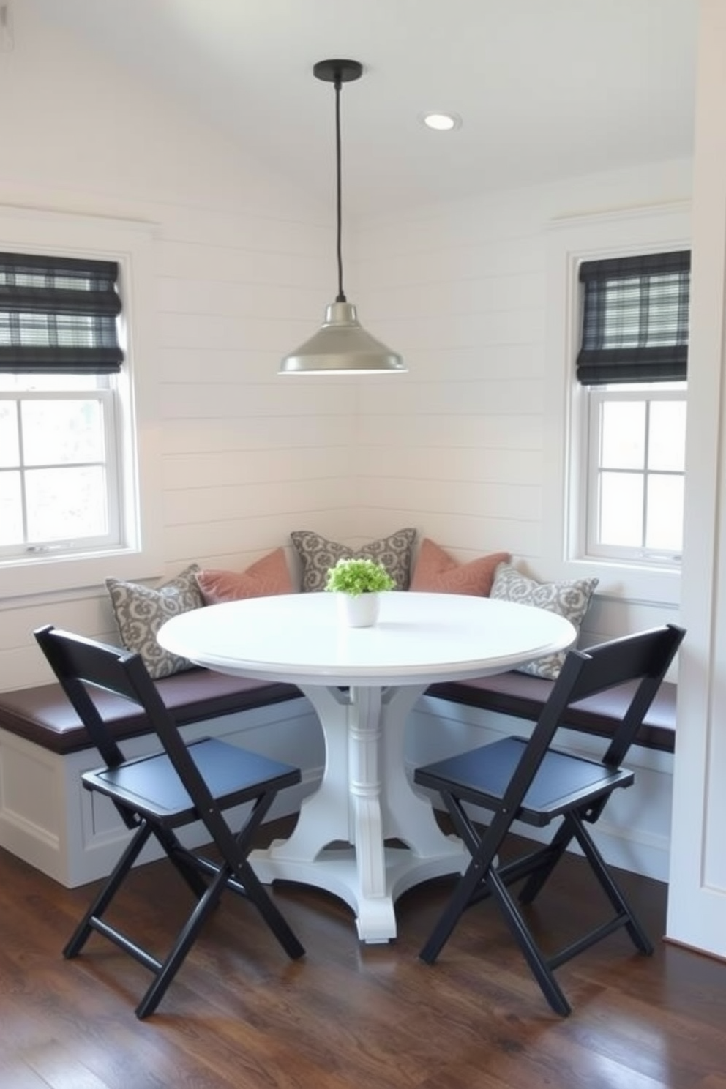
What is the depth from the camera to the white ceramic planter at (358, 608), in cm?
330.5
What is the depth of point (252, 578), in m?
4.367
